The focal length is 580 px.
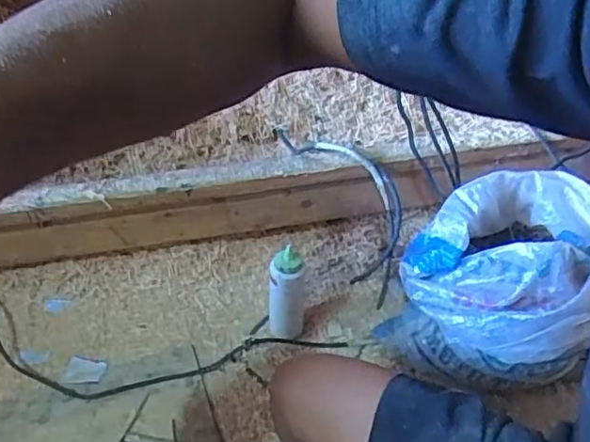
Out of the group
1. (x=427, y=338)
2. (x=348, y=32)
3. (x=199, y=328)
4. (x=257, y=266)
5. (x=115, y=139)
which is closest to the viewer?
(x=115, y=139)

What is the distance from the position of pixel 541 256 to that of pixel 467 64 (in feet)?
1.601

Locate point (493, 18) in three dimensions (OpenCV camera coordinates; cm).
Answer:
(8.6, -8.8, 25.2)

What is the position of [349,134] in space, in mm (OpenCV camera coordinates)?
(97, -154, 1031)

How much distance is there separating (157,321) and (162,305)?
3.3 cm

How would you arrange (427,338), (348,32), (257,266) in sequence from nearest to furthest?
(348,32) → (427,338) → (257,266)

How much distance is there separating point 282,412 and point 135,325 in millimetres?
343

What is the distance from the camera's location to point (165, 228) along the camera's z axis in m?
0.944

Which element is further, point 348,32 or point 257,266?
point 257,266

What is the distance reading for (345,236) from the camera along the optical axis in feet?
3.457

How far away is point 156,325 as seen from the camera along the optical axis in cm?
93.0

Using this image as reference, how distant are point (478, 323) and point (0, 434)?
0.654 meters

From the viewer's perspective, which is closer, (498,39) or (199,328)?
(498,39)

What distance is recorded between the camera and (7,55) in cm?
18.8

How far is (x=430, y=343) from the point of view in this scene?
815 mm

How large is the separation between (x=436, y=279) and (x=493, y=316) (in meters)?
0.088

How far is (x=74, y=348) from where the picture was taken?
0.903 meters

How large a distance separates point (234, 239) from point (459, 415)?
53.0cm

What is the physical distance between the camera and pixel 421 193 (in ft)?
3.365

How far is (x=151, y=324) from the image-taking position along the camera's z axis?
0.932 m

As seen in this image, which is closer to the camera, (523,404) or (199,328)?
(523,404)

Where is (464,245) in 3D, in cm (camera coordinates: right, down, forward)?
(22.3, 3.3, 76.6)

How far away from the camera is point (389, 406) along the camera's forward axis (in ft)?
2.067
